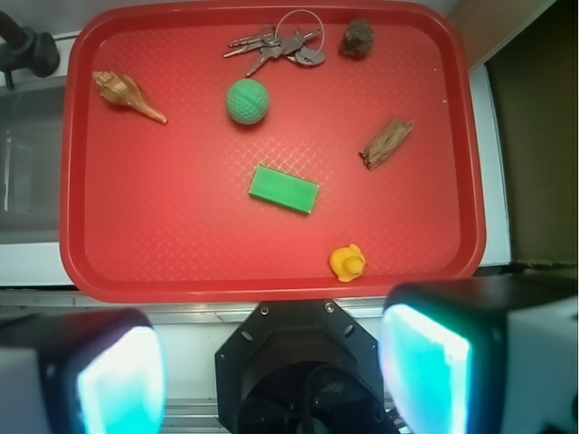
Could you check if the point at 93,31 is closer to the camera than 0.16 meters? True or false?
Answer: False.
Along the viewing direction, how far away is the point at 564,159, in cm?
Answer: 23.3 centimeters.
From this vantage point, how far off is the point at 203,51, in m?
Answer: 0.298 meters.
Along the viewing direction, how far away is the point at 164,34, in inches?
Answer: 11.8 inches.
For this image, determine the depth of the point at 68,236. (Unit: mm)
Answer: 274 millimeters.
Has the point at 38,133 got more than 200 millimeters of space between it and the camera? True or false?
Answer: True.
